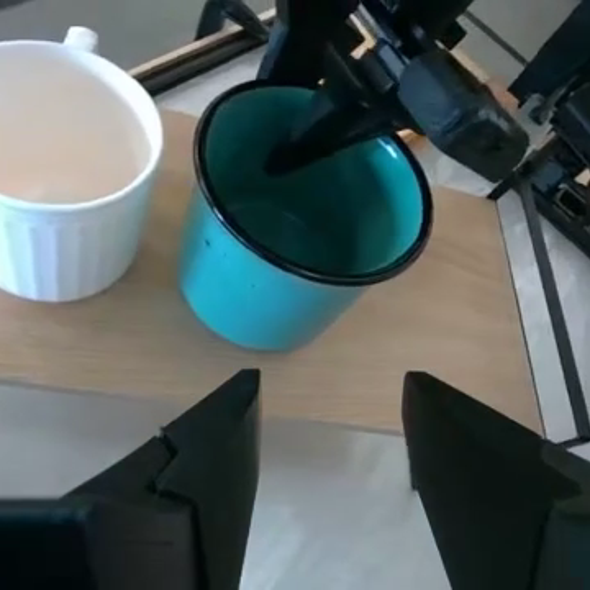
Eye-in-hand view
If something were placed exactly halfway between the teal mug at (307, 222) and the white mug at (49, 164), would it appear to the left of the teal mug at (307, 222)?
yes
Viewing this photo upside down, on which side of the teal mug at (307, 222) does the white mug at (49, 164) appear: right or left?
right
